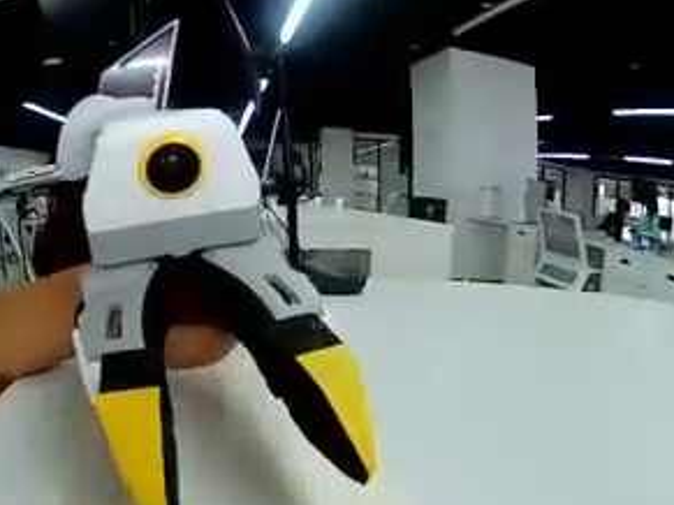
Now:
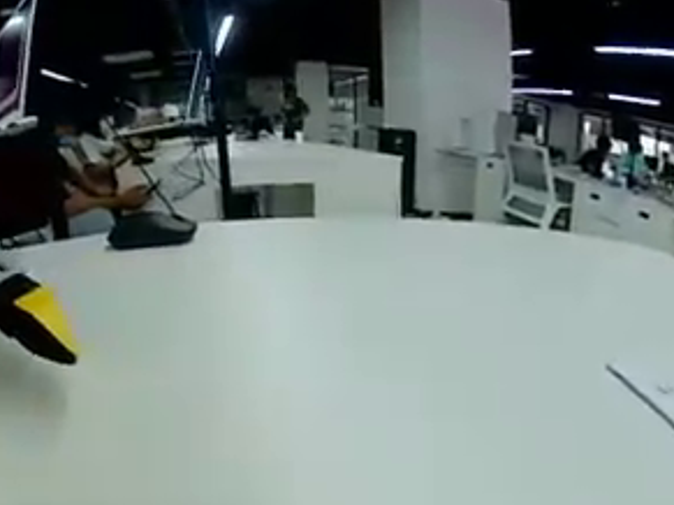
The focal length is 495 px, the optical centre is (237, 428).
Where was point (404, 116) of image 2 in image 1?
[434, 184]
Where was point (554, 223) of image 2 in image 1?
[585, 288]
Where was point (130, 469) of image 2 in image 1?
[516, 472]
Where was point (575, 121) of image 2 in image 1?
[590, 185]
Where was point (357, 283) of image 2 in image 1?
[531, 338]
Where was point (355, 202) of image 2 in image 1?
[407, 269]
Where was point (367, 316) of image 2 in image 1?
[562, 364]
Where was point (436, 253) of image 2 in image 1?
[561, 315]
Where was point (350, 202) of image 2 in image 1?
[402, 269]
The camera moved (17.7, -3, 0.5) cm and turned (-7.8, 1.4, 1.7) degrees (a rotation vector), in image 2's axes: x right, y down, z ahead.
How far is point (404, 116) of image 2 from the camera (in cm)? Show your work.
Same point in image 1: (434, 184)
Lens distortion: too large to triangulate
Estimated depth ≈ 402.7 cm
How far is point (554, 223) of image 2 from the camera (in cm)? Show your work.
Same point in image 1: (585, 288)
Lens distortion: too large to triangulate
Estimated depth ≈ 254.8 cm
